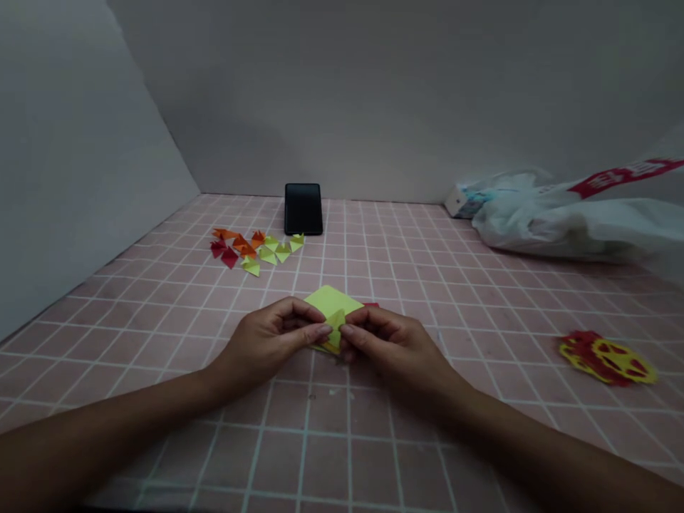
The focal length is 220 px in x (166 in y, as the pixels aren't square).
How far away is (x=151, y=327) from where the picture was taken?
9.80 inches

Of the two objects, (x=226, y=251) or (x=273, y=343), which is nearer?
(x=273, y=343)

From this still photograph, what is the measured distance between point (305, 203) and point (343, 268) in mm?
209

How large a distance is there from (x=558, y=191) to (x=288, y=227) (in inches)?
19.62

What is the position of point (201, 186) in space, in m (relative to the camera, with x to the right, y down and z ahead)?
(-0.349, -0.231, 0.514)

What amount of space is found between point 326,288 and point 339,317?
4.19 inches

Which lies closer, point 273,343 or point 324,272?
point 273,343

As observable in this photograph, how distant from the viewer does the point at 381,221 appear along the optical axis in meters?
0.517

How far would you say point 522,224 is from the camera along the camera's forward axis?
0.435 meters

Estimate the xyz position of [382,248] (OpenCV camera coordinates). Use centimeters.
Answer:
(7.5, -2.0, 43.6)

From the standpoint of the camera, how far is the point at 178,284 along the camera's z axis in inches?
12.06

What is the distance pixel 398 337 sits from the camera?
21.0cm

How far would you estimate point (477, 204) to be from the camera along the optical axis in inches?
20.41

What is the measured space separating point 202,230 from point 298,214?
198 mm

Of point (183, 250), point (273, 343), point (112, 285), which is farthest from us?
point (183, 250)

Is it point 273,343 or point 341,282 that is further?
point 341,282

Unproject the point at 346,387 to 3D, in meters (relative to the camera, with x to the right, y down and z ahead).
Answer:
(0.004, 0.184, 0.233)

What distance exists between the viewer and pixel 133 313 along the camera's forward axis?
262 mm

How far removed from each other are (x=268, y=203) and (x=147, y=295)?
1.200ft

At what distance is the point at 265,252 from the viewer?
1.266 ft

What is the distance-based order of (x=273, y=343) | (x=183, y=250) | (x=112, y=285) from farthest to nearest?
(x=183, y=250)
(x=112, y=285)
(x=273, y=343)

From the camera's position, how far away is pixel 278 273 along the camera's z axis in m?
0.352

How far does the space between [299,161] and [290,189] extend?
15.0 cm
